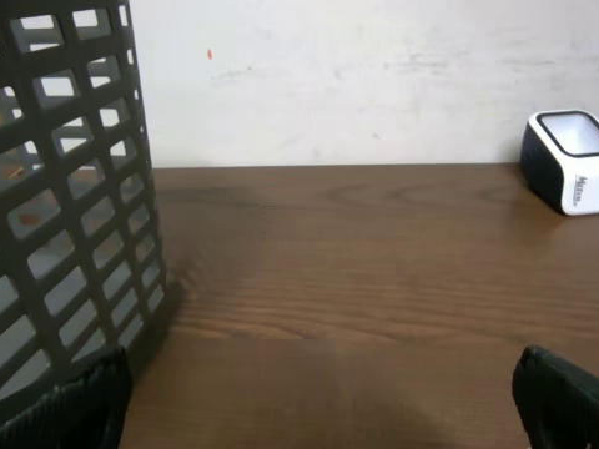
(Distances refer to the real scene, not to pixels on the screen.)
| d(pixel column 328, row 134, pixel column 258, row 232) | 21.6 centimetres. |
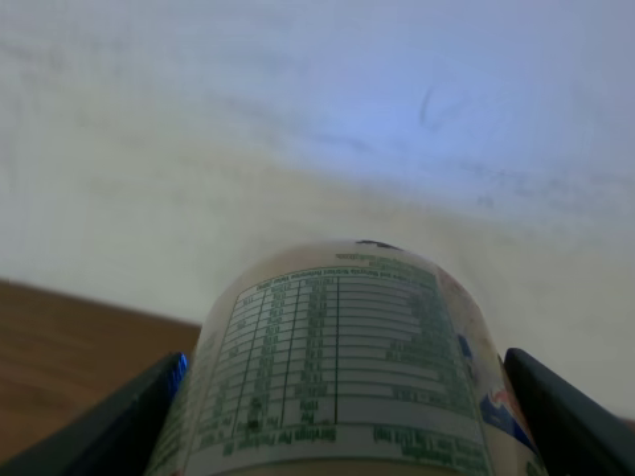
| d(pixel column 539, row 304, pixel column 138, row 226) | 22.1 centimetres. |
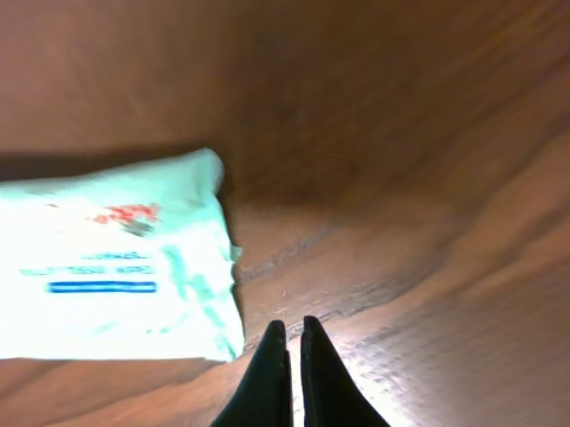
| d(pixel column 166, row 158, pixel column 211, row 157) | 2.0 centimetres. |
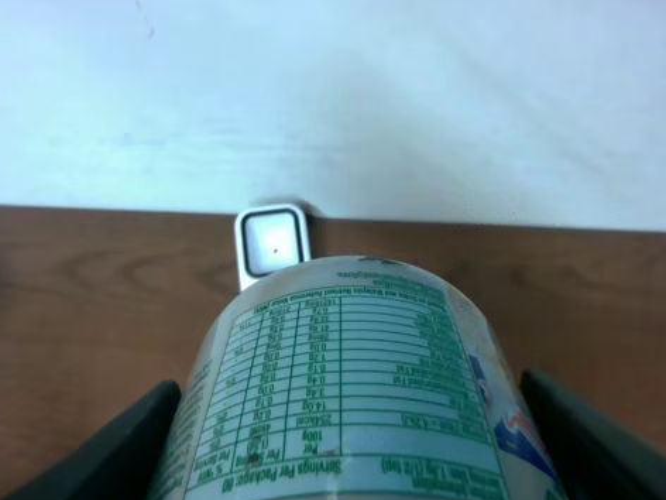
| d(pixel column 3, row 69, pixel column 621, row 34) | 61.7 centimetres. |
